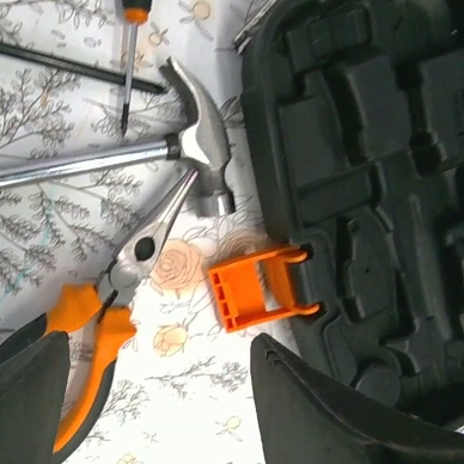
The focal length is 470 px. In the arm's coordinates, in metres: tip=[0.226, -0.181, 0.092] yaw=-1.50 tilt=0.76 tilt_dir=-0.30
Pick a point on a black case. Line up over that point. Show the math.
Black case: at (396, 108)
Going straight down, the gripper lands at: (110, 300)
Offset right in the picture ≈ 0.145 m
Offset up in the picture ≈ 0.091 m
Picture right, in the arm's axes = (cos(yaw), sin(yaw)) = (cos(-1.50), sin(-1.50)) = (0.071, -0.997)
Picture up, in the arm's axes = (-sin(yaw), cos(yaw)) = (0.997, 0.071)
Move = offset right × picture right + offset up × picture up = 0.145 × (0.071, -0.997) + 0.091 × (0.997, 0.071) = (0.101, -0.138) m
Goal = tip + move = (0.226, -0.181) + (0.101, -0.138) = (0.327, -0.319) m
Distance to move = √(0.101² + (-0.138)²) = 0.171 m
Lined up before the move (within 0.02 m)? 0.171 ≥ 0.02, so no
